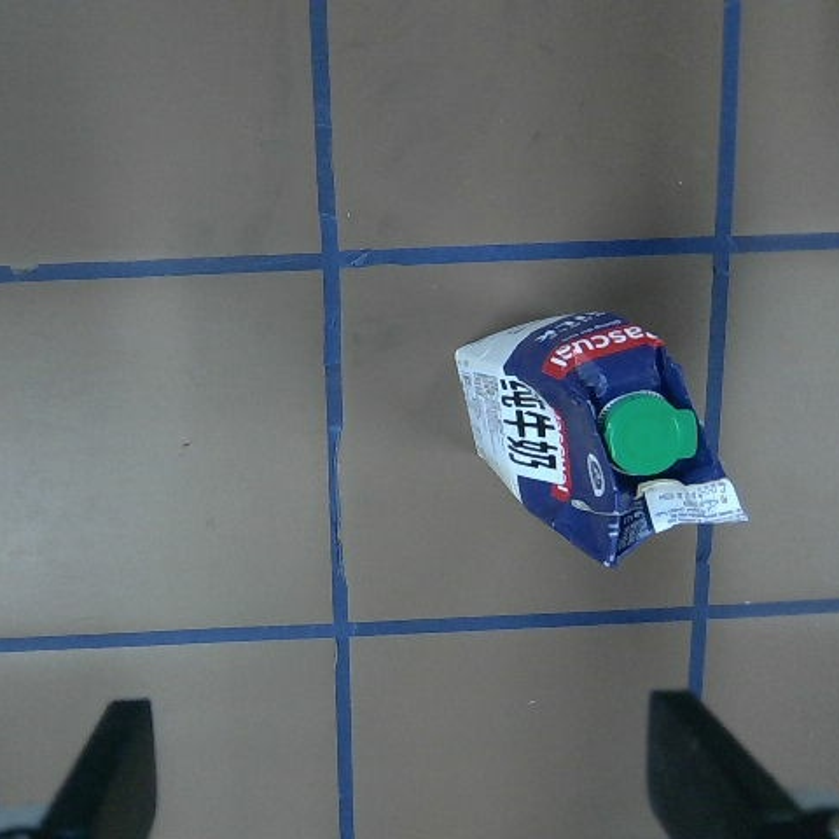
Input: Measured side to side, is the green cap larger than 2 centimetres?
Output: Yep.
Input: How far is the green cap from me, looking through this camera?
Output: 31.4 centimetres.
